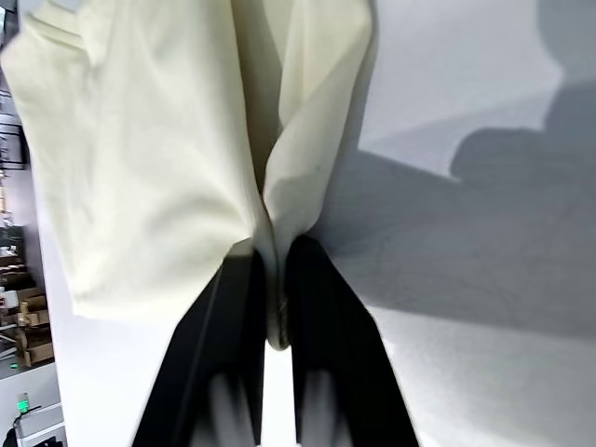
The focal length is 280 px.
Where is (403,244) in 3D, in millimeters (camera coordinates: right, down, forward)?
(30, 2, 79)

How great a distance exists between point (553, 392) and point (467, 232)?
4.2cm

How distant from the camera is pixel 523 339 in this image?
0.067 meters

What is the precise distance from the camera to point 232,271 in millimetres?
70

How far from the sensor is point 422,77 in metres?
0.071

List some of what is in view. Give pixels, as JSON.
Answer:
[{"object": "cloth", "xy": [167, 139]}]

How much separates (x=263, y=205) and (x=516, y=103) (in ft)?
0.226

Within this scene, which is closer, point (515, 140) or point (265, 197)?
point (515, 140)

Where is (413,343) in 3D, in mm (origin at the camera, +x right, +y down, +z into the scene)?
(33, 30, 81)

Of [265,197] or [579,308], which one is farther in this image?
[265,197]

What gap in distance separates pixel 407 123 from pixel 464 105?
0.013 meters

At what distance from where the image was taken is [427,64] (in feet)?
0.231

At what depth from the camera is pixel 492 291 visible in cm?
6.9

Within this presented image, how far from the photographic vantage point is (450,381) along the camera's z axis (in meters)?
0.076

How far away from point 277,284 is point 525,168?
0.065 metres

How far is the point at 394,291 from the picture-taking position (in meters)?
0.082

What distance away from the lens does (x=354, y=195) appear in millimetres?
84
